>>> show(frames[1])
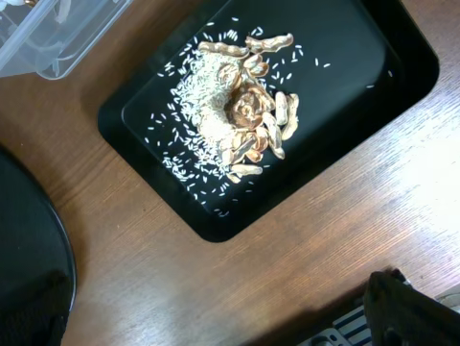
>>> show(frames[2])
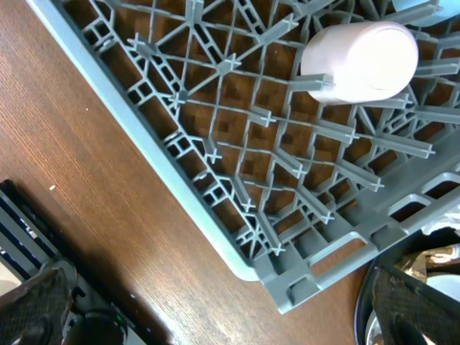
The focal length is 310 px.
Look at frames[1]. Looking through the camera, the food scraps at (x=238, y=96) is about 29.1 cm away.
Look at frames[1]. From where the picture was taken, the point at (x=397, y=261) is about 37.5 cm away.
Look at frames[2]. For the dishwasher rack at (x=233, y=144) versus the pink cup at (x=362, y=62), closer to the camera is the pink cup.
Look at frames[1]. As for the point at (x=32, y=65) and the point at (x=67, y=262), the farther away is the point at (x=67, y=262).
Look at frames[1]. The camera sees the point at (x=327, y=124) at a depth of 32.2 cm.
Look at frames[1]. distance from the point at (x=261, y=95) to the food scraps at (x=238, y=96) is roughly 2.6 cm
